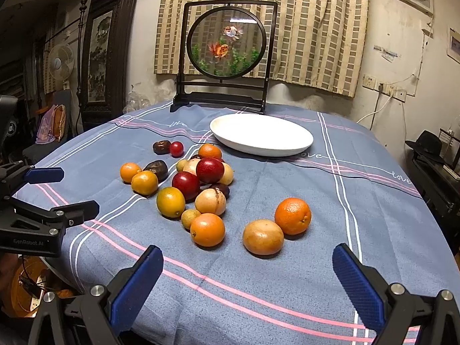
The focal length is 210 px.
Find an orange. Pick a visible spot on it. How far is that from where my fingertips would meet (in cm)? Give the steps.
Where the fingertips would meet: at (250, 244), depth ≈ 12.9 cm
Orange: at (292, 216), depth ≈ 23.4 cm
Forward = object depth - fingertip depth = 23.4 - 12.9 = 10.5 cm
Right of the fingertips ≈ 5.0 cm
Down from the fingertips ≈ -0.3 cm
Straight-line distance = sqrt(forward^2 + right^2 + down^2) = sqrt(10.5^2 + 5.0^2 + (-0.3)^2) = 11.6 cm
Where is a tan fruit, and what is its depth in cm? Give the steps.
Location: (262, 237)
Edges: (242, 238), (284, 238)
Span in the image = 284 - 242 = 42 px
Physical span ≈ 4.6 cm
Distance = focal length * physical span / span in the image = 210 * 4.6 / 42 = 23.0 cm
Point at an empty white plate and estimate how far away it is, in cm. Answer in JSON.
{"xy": [261, 134], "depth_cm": 53.4}
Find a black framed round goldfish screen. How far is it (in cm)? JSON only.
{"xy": [225, 47], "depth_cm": 62.8}
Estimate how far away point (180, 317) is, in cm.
14.1
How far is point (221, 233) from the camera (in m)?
0.218
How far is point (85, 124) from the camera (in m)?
1.532
